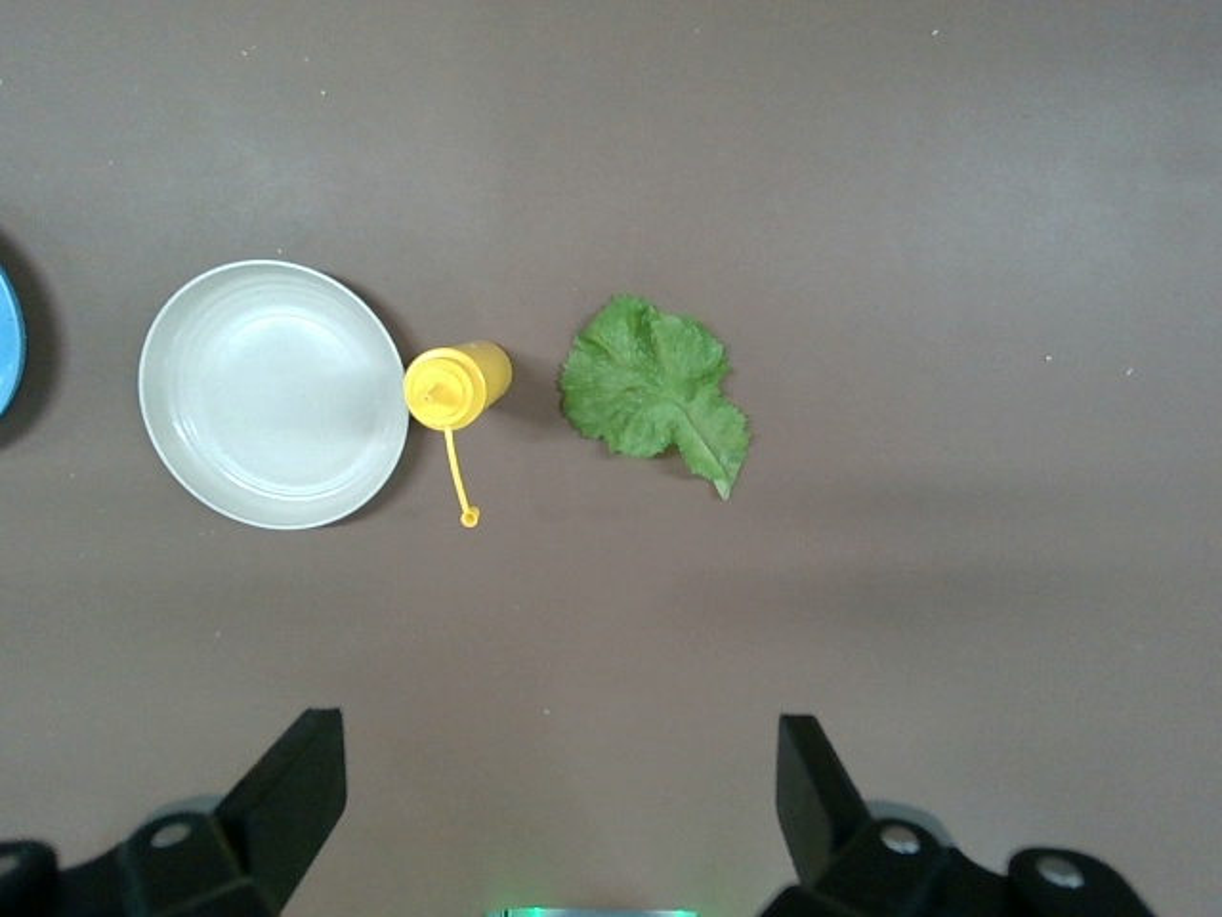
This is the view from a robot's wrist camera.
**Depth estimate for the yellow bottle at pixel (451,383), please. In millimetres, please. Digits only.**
409

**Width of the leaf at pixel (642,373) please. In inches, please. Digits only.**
5.6

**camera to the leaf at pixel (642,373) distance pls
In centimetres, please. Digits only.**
55.0

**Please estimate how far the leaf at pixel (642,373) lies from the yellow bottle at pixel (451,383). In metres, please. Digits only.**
0.180

